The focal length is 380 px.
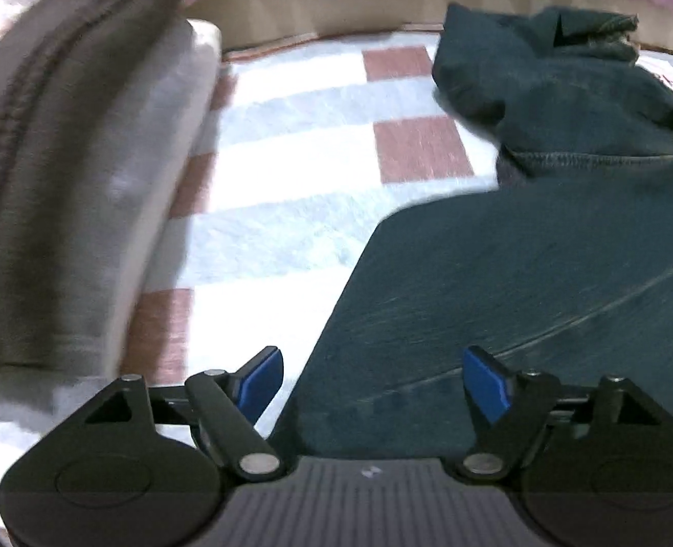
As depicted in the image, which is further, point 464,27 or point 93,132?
point 464,27

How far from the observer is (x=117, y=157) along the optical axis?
0.194 meters

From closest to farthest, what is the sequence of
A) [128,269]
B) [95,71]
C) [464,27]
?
[95,71], [128,269], [464,27]

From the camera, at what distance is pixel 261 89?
1.164 feet

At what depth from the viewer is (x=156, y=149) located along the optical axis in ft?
0.776

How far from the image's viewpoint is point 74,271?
16.2cm

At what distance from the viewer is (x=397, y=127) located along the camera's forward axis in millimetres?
299

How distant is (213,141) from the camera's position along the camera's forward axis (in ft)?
1.068

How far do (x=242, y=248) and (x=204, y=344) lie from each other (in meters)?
0.072

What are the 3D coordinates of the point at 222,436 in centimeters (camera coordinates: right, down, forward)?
(-2.4, 3.3, 7.2)

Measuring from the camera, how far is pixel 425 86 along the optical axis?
32.2 centimetres

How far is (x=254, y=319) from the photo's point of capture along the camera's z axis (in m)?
0.237

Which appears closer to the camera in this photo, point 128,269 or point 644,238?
point 644,238

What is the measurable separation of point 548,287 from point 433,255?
0.199ft

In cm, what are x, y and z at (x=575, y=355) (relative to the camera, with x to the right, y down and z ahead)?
(11.0, 3.9, 15.0)

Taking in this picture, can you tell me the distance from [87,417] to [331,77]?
1.185 feet

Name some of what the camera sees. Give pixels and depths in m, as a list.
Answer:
- checked bed sheet (294, 153): 0.301 m

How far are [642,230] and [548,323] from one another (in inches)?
3.69
